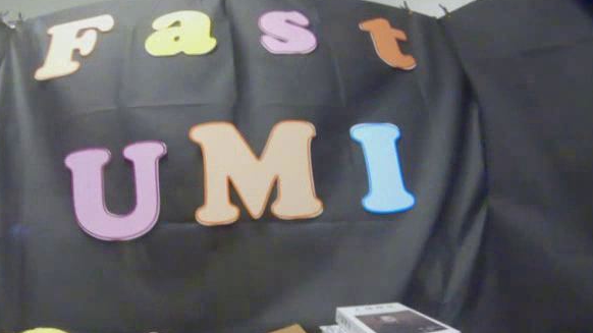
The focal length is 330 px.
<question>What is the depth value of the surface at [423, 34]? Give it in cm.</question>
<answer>About 121.9 cm.</answer>
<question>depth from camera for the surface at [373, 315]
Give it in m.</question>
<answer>That's 0.667 m.</answer>
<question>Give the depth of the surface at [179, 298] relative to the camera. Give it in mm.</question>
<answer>I'd estimate 826 mm.</answer>
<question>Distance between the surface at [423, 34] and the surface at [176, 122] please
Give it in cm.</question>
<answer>My estimate is 107.5 cm.</answer>
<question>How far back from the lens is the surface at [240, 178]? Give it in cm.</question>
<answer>About 94.2 cm from the camera.</answer>
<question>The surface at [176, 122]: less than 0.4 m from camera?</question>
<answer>no</answer>
